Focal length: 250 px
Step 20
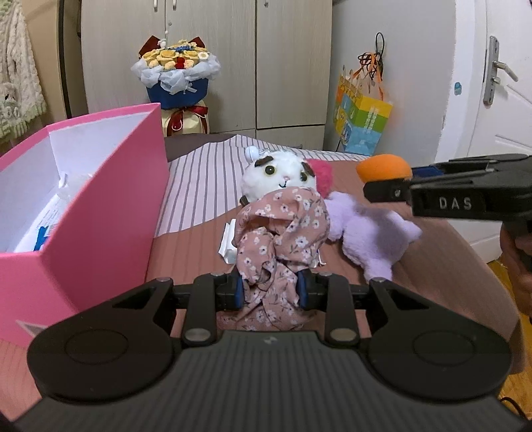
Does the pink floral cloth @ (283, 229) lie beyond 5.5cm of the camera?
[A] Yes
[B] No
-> A
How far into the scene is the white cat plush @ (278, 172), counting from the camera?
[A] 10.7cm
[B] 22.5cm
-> B
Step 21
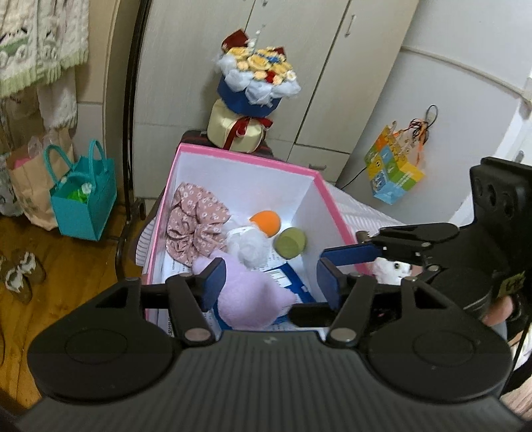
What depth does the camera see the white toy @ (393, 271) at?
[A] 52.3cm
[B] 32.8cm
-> B
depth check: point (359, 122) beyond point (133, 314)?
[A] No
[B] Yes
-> B
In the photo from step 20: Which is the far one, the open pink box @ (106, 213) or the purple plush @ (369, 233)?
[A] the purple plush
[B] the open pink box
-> A
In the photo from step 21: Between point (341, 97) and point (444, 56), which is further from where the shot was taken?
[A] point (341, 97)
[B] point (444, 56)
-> A
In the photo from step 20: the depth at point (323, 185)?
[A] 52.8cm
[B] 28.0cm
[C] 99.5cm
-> B
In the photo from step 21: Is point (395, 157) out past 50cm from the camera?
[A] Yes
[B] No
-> A
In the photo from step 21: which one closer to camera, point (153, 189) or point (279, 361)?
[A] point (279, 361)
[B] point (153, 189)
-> A
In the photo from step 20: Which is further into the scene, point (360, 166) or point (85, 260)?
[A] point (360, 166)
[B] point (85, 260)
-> A
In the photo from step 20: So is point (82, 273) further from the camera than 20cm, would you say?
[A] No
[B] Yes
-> A
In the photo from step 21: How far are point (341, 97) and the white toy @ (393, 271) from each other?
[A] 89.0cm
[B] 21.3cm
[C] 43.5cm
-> A
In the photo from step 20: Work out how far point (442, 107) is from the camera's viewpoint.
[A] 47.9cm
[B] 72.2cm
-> A
